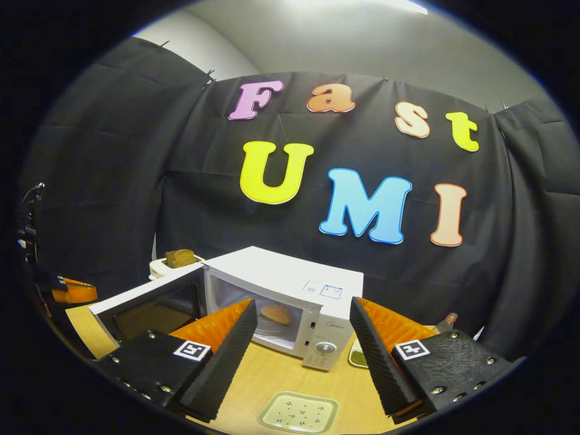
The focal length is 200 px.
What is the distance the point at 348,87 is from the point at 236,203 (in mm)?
891

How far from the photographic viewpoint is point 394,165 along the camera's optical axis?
2.259ft

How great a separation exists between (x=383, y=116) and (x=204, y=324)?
98.6 cm

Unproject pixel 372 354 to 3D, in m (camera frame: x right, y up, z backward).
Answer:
(0.043, -0.085, -0.073)

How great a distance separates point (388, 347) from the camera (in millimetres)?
67

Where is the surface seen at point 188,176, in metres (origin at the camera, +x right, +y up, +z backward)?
(-0.550, 0.254, -0.926)

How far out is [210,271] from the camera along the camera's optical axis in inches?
18.08

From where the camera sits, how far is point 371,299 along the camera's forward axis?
68.5 cm

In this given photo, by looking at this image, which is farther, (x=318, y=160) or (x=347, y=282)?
(x=318, y=160)

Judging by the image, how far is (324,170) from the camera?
0.776 m

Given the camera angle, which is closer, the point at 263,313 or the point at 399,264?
the point at 263,313

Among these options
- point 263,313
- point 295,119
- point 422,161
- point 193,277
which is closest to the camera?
point 193,277

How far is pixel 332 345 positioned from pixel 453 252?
65.5 cm

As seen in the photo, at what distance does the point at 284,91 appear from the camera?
0.848m

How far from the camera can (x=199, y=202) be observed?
3.056ft

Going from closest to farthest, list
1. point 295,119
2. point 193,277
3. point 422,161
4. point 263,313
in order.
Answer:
point 193,277, point 263,313, point 422,161, point 295,119

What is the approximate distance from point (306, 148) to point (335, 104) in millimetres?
316

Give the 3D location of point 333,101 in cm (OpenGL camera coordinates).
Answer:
(19.9, 64.7, -77.6)

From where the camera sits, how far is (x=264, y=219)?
33.12 inches

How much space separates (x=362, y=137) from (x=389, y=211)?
14.95 inches

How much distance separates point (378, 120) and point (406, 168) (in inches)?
11.36

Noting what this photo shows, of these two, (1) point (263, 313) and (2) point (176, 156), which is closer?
(1) point (263, 313)

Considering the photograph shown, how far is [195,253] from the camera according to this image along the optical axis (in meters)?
0.915
